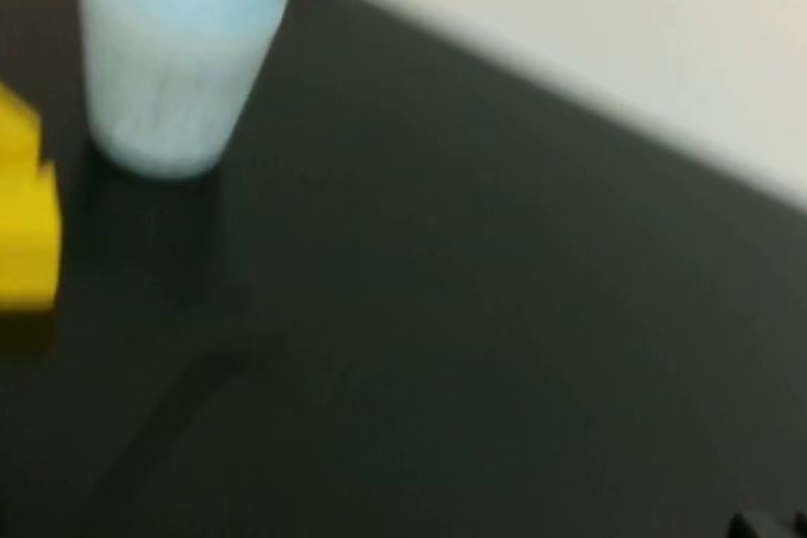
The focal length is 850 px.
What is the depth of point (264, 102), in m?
0.43
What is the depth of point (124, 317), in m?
0.32
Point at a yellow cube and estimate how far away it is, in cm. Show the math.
Location: (30, 206)
Opposite edges: (30, 179), (30, 309)
Apparent size = 309 - 179 = 130 px
True size ≈ 4.7 cm
Distance = focal length × true size / apparent size = 850 × 4.7 / 130 = 30.7 cm
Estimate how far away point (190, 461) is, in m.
0.30
